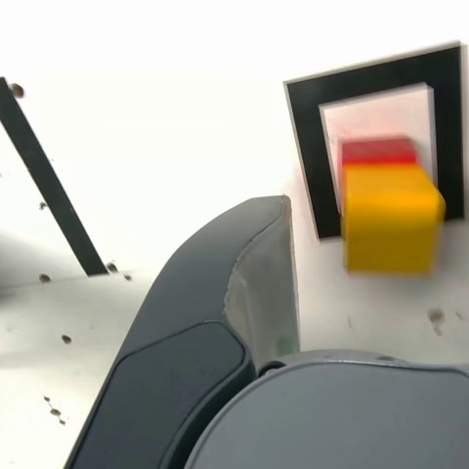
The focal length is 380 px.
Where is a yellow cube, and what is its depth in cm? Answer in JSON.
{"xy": [393, 216], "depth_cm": 16.4}
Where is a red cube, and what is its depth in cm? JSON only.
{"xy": [378, 152], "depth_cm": 20.3}
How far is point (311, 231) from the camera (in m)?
0.262
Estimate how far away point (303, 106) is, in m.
0.223
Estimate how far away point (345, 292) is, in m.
0.282
